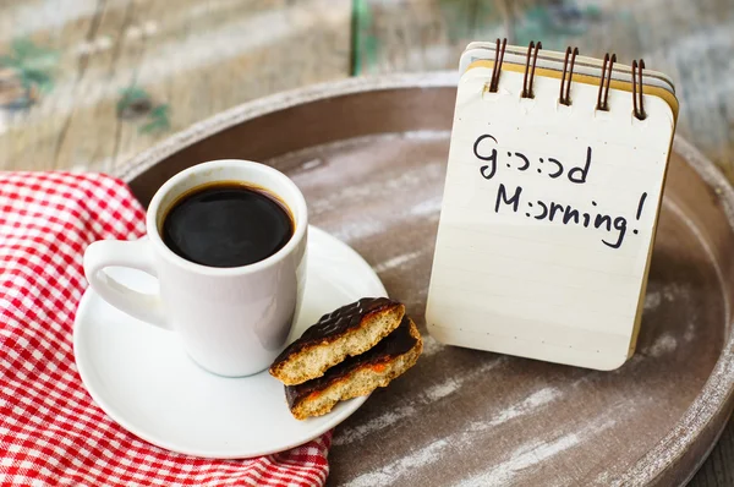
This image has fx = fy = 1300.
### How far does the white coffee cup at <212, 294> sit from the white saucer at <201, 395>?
The distance of the white saucer at <201, 395> from the white coffee cup at <212, 294> is about 5.3cm.

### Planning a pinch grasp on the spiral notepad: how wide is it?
For the spiral notepad, the width is 8.2cm.

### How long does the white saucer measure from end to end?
Based on the photo, the length of the white saucer is estimated at 12.1cm.

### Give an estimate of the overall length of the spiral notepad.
From one end to the other, the spiral notepad is roughly 12.0cm.

